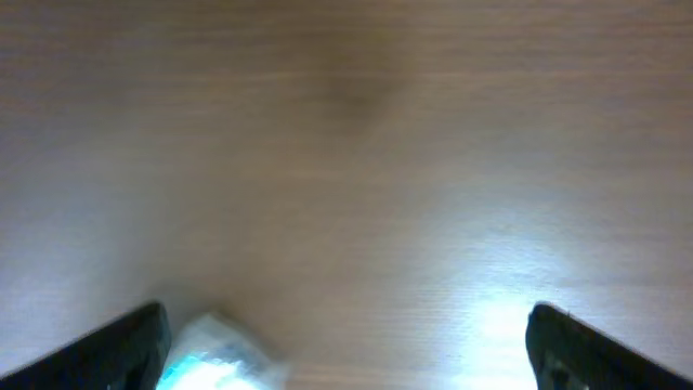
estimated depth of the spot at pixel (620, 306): 17.4cm
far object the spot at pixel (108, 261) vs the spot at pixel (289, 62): the spot at pixel (108, 261)
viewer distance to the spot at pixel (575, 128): 15.2cm
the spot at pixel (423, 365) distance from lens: 18.6cm
